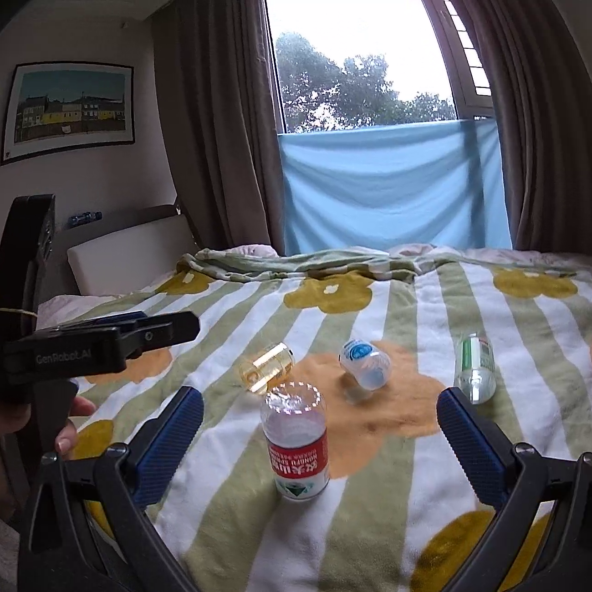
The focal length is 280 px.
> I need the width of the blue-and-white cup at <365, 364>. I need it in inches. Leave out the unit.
2.3
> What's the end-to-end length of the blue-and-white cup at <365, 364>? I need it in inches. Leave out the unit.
3.5
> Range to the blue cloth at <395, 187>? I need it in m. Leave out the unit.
1.139
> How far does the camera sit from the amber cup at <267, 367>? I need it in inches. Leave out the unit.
16.6
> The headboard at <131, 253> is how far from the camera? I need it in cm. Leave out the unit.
95.5
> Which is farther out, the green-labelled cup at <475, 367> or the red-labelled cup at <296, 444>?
green-labelled cup
